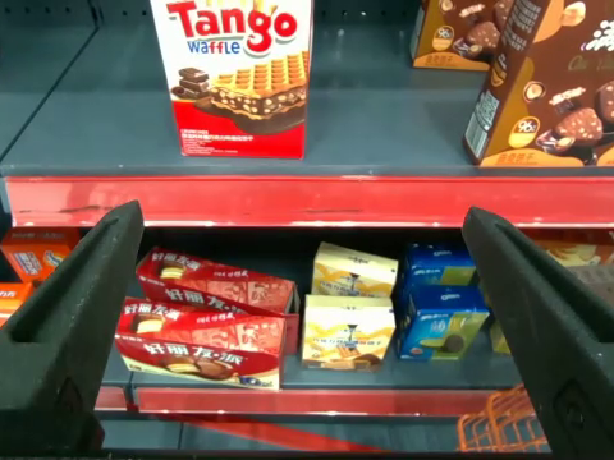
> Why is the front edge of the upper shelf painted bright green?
The front edge of the upper shelf is not green; it is red.
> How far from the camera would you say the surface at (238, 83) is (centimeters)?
Around 31.9 cm.
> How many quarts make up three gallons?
Three gallons is equal to 12 quarts.
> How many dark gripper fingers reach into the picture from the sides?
There are two dark gripper fingers, one on each side.
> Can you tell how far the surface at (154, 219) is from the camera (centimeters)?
About 36.3 cm.
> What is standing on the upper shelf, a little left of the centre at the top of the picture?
A box of Tango waffles
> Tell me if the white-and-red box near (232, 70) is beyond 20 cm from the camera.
yes
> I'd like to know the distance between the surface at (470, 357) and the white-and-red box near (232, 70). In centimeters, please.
~61.0 cm
